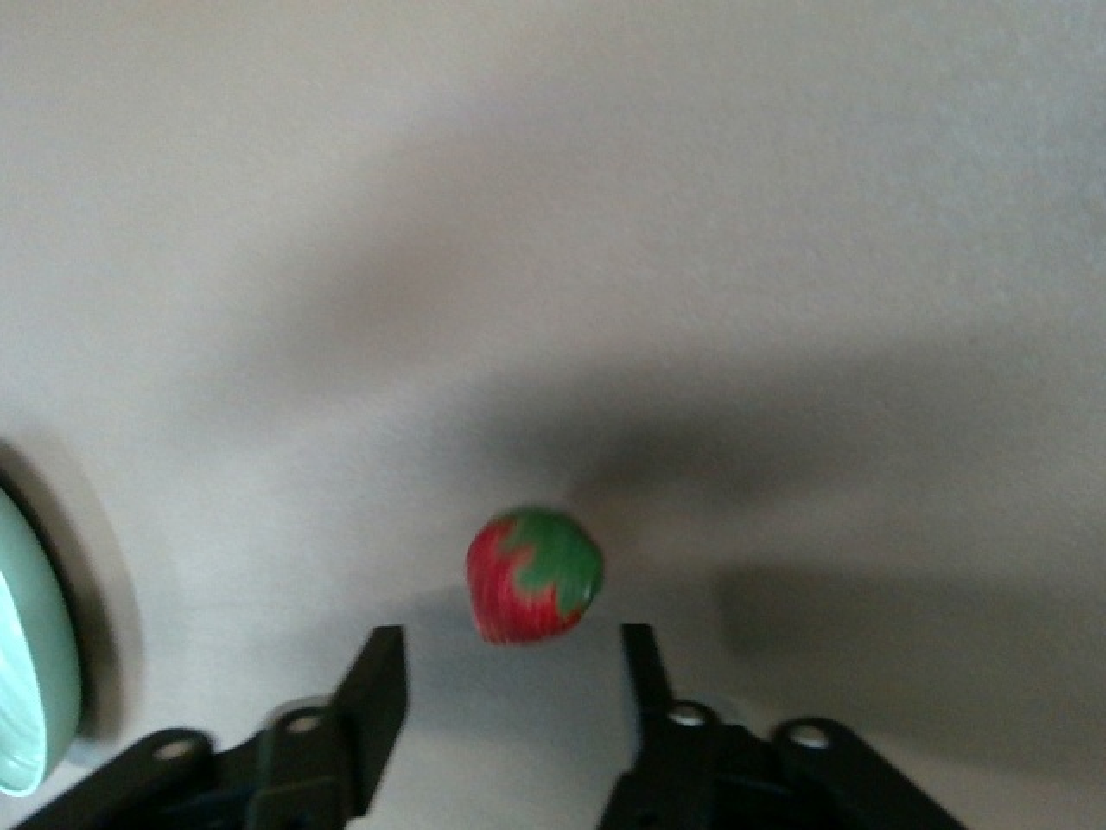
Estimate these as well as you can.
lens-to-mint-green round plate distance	0.316 m
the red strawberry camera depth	0.152 m
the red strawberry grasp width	0.032 m
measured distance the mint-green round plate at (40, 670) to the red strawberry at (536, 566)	0.304 m
